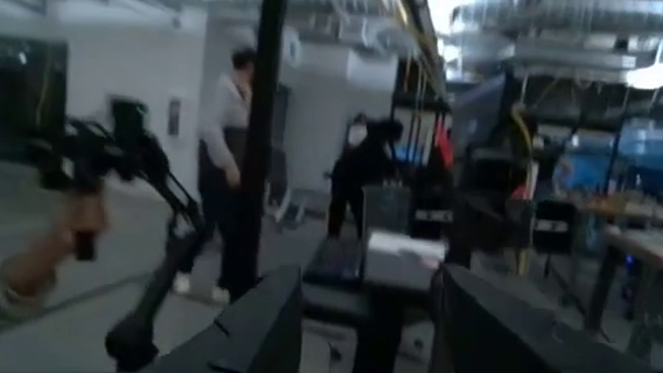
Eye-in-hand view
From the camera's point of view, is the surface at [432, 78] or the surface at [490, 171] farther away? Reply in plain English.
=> The surface at [432, 78] sits farther back.
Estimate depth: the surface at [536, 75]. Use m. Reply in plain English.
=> Its depth is about 4.53 m.
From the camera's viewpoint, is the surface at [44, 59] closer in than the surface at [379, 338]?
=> no
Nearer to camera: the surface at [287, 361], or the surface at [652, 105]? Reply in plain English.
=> The surface at [287, 361], I think.
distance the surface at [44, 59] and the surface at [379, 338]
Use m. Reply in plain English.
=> approx 5.05 m
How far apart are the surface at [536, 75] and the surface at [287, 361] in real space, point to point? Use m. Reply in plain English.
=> It's about 5.04 m.
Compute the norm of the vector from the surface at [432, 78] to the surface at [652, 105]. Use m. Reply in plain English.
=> Around 2.12 m.
